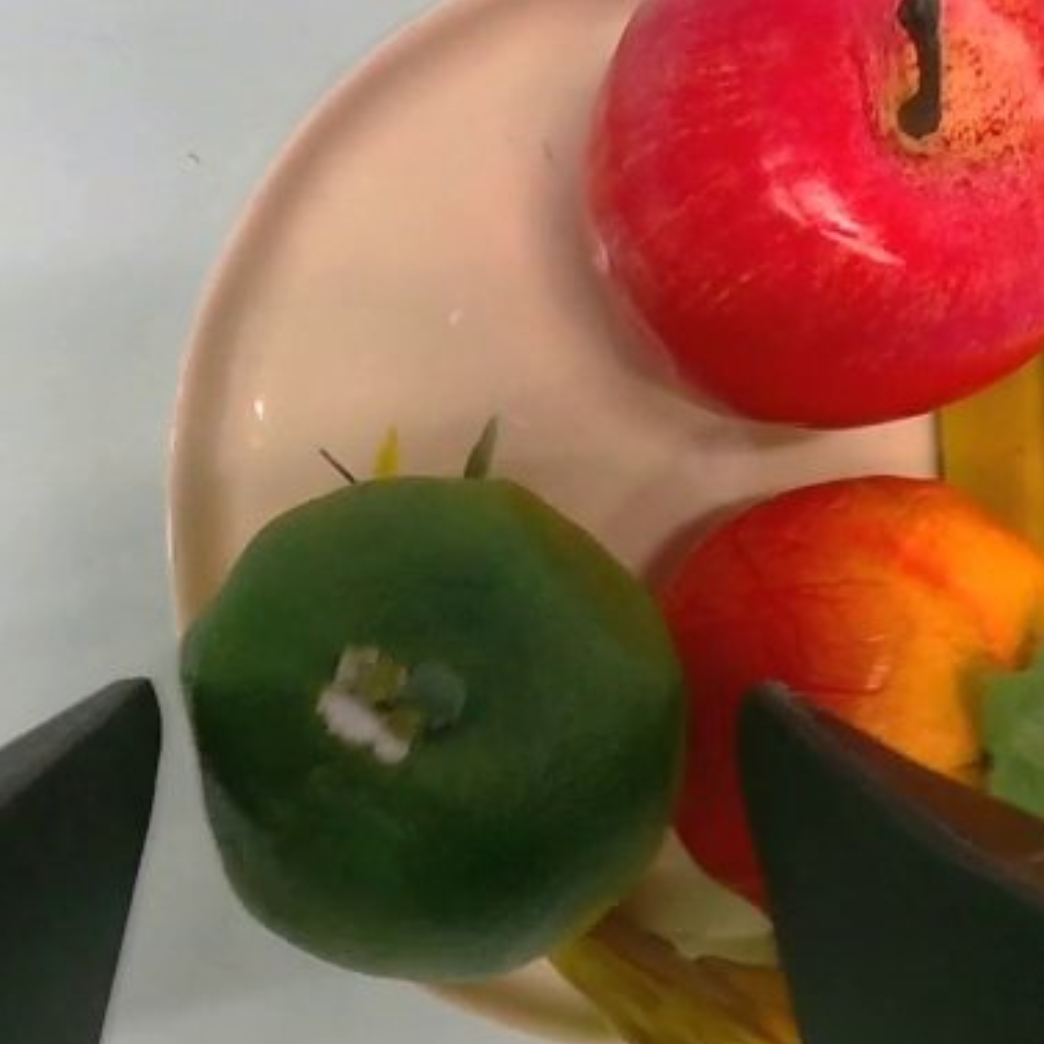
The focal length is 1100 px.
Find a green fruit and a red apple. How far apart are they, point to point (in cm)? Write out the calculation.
Green fruit: at (470, 771), depth ≈ 13.4 cm
Red apple: at (843, 161), depth ≈ 14.3 cm
Gap in the image plane ≈ 9.2 cm
Depth gap = 14.3 - 13.4 = 0.9 cm
Straight-line distance = √(gap in the image plane² + depth gap²) = √(9.2² + 0.9²) = 9.2 cm
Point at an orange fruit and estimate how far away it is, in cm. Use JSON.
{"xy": [857, 642], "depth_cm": 16.4}
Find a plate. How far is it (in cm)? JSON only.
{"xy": [363, 274], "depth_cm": 20.4}
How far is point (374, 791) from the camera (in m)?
0.134
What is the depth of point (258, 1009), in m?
0.213
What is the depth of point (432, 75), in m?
0.205
